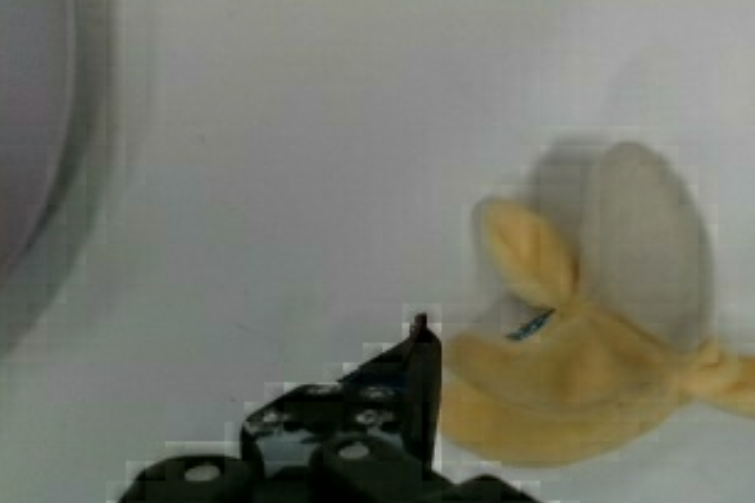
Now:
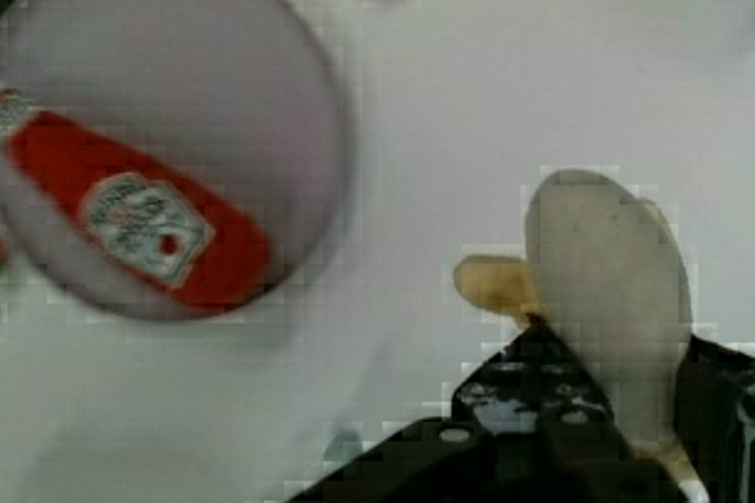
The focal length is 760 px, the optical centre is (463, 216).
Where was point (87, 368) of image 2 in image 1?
out of view
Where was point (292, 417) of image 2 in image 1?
out of view
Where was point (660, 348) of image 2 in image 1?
moved
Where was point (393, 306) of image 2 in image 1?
hidden
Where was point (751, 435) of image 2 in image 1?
on the gripper
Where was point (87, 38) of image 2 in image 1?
out of view
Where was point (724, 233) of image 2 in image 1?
out of view
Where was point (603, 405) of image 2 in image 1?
on the gripper
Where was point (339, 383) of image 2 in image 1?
out of view
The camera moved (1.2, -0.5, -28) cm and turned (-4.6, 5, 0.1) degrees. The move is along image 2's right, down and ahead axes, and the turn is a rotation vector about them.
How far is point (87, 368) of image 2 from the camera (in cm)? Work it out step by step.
Same point in image 1: out of view, so can't triangulate
Depth: about 48.8 cm
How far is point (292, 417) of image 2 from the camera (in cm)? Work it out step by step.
Same point in image 1: out of view, so can't triangulate
Depth: about 49.6 cm
